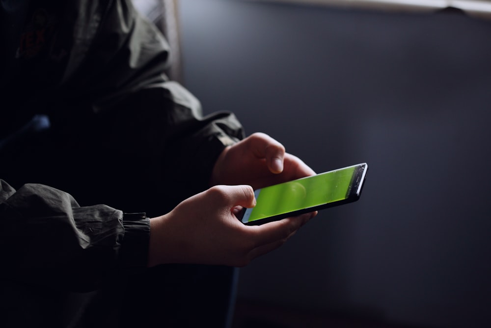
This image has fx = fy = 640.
Nearer to camera: the smartphone near x=306, y=195, or point x=247, y=22? Reply in plain English.
Should be the smartphone near x=306, y=195.
Point x=245, y=250 or point x=440, y=38, which one's closer? Reply in plain English.
Point x=245, y=250 is closer.
Less than 10 inches between the lens and the sleeve cuff near x=135, y=241?
no
